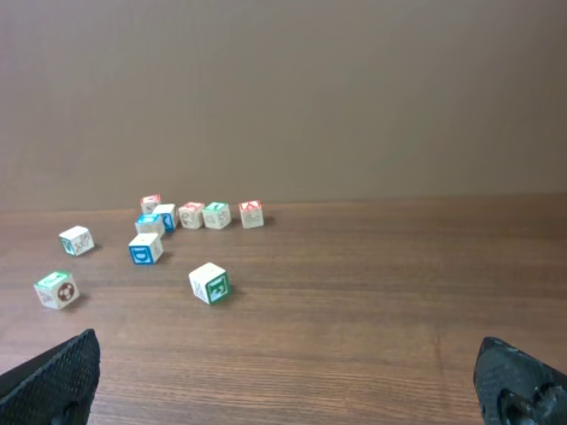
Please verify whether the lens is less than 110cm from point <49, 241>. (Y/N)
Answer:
Y
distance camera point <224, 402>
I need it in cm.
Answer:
About 30.5cm.
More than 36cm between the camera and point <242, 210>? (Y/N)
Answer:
Y
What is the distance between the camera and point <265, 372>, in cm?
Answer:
Estimated at 32.8cm.
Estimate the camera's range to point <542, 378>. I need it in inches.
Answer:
Close to 2.8in.
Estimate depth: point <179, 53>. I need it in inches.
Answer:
Its depth is about 22.2in.
